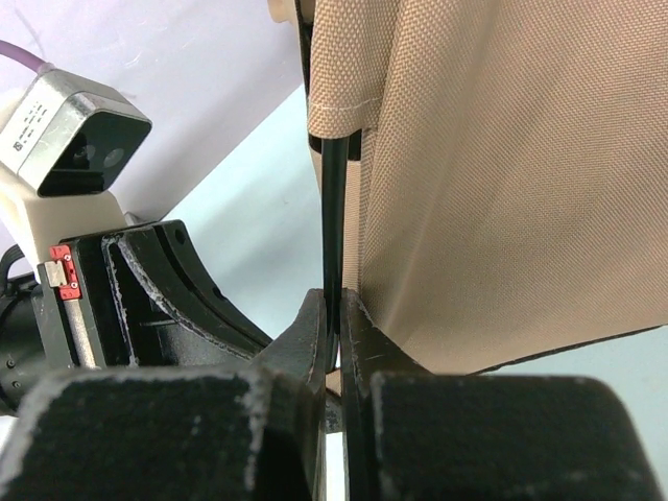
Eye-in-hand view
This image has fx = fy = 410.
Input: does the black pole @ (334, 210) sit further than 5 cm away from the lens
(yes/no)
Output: yes
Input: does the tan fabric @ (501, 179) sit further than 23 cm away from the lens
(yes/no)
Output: no
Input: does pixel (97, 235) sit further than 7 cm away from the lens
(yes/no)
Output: yes
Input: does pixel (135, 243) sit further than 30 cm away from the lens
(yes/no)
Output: no
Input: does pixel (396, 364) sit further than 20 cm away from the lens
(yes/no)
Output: no
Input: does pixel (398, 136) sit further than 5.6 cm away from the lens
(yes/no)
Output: yes
